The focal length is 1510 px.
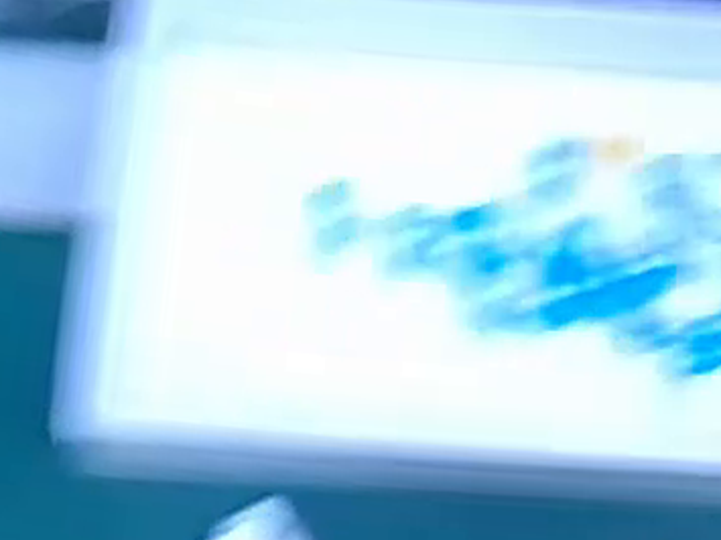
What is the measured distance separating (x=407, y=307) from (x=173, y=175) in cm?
5.5

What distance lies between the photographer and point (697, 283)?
31.5 centimetres

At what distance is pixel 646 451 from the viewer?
30.0 centimetres

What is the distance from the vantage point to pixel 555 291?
0.314 metres

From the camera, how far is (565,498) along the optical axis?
0.292 metres

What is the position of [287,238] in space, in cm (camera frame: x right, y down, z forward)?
(-1.5, -0.7, 31.4)

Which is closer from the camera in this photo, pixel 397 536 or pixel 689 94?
pixel 397 536

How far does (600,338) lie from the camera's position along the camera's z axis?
311mm

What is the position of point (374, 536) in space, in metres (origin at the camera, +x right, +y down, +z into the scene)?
(0.003, 0.050, 0.288)

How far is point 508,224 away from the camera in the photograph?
1.046 ft

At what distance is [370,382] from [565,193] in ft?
0.197

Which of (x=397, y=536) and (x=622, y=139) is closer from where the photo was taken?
(x=397, y=536)

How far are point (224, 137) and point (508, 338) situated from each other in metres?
0.072

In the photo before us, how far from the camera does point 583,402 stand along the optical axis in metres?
0.305

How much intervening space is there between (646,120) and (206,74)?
96 millimetres

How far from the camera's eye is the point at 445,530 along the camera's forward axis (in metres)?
0.289

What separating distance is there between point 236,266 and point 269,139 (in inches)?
1.13

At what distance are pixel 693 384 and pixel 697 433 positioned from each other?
1.1 centimetres

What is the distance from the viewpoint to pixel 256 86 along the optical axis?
32.0 centimetres

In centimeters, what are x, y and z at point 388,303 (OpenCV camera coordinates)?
(0.6, 0.7, 31.1)
